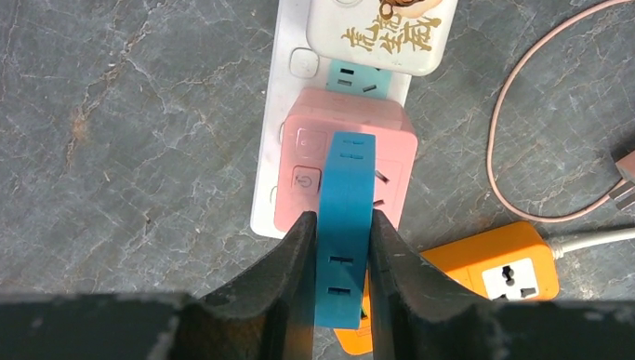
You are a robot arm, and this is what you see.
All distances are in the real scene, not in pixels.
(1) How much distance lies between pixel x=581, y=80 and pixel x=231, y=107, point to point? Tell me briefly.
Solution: Approximately 22.3 centimeters.
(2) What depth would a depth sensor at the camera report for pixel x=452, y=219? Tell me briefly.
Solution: Around 28.2 centimeters.
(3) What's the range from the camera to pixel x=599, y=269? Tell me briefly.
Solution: Maybe 28.9 centimeters.
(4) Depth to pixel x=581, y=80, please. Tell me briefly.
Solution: The camera is 23.8 centimeters from pixel x=581, y=80.
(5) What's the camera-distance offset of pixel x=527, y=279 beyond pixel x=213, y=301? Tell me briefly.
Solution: Something like 18.8 centimeters.
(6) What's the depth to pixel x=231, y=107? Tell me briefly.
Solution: Around 26.4 centimeters.
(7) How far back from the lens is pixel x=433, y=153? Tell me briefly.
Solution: About 26.4 centimeters from the camera.
